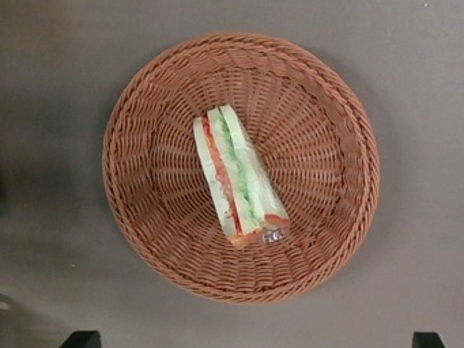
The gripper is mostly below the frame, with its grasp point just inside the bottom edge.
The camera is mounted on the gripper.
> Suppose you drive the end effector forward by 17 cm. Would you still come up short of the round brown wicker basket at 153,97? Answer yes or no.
yes
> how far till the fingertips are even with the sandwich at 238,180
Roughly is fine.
35 cm along the approach axis.
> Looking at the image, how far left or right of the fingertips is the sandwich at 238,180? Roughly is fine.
5 cm to the left.
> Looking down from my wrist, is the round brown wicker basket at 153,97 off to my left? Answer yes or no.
yes
